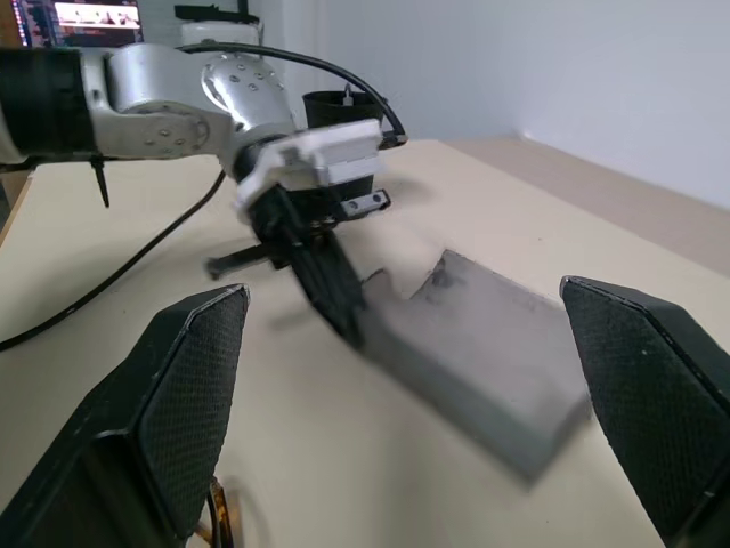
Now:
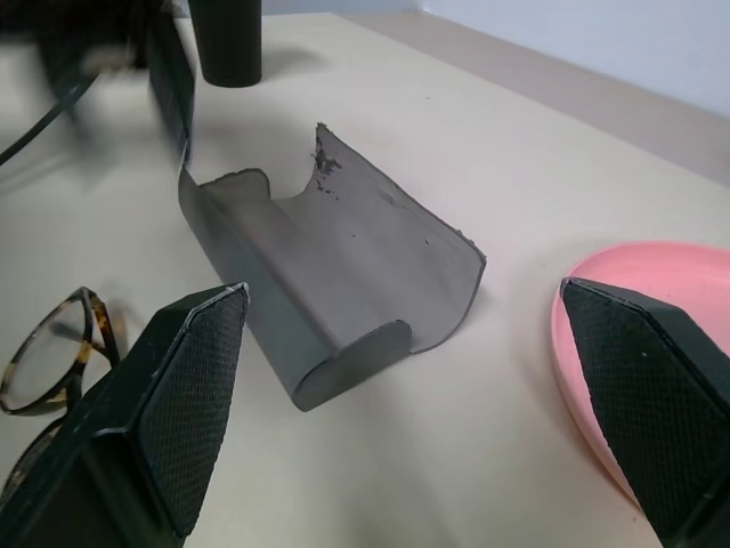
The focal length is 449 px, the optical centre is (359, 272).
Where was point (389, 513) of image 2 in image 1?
out of view
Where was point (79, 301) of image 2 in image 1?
hidden
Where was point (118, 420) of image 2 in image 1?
on the gripper
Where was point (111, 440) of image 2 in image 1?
on the gripper
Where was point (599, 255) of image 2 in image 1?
out of view
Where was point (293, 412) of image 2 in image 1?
out of view
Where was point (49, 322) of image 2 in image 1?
hidden
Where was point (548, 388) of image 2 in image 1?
out of view
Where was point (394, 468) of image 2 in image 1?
out of view
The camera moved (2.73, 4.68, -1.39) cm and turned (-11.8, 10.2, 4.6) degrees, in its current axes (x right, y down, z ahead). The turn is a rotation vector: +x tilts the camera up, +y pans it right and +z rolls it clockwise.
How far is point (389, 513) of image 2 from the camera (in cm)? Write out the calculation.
Same point in image 1: out of view, so can't triangulate
Depth by eye ≈ 16.4 cm
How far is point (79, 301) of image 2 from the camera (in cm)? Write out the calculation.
Same point in image 1: hidden, so can't triangulate
Depth by eye ≈ 22.8 cm
